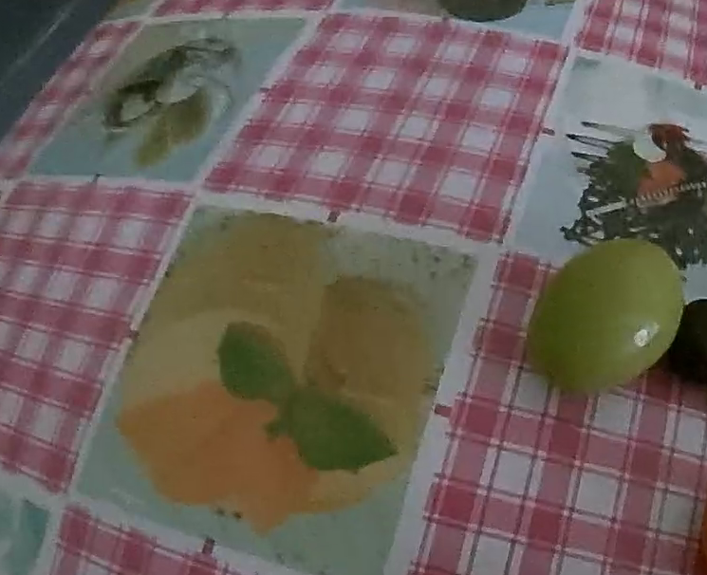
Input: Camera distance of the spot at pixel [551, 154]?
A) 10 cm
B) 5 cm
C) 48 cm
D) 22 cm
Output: D)
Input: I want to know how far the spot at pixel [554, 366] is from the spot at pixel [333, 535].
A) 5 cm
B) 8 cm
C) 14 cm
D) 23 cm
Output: B)
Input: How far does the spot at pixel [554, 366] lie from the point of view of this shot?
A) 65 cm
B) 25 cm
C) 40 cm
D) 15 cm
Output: D)
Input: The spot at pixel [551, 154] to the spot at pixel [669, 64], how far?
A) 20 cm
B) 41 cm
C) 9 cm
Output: C)
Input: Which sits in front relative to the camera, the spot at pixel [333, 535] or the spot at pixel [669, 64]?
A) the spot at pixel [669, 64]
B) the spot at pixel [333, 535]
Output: B)
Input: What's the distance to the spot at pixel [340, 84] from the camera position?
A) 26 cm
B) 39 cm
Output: A)
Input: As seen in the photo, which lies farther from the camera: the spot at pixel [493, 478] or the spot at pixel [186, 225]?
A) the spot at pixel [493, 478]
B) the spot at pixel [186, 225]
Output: B)
